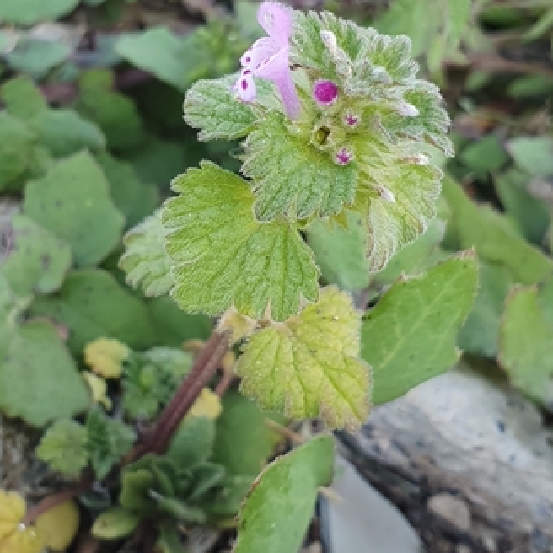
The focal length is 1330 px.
the rosette of leaves_width: 2.4 cm
the scalloped leaf near <233, 250> width, estimated: 2.0 cm
depth reading for the rosette of leaves: 25.2 cm
sensor-to-red stem near <186, 393> distance: 24.5 cm
